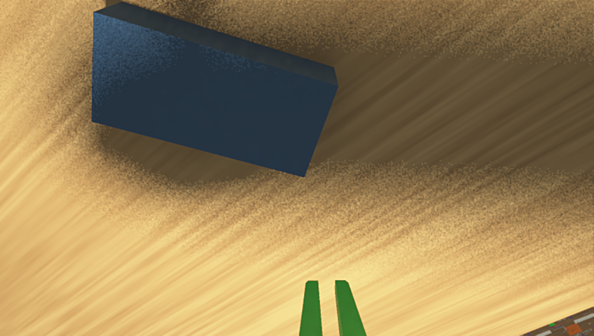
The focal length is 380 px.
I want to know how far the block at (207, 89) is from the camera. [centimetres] 14.7 centimetres from the camera.
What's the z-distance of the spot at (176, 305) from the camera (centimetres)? Close to 25.2 centimetres.
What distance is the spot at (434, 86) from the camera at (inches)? Roughly 6.7 inches.
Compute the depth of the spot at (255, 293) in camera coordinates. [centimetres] 24.4 centimetres or so.
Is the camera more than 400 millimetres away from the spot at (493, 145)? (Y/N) N
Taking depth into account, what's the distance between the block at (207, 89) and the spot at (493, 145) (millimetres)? I get 139 millimetres.
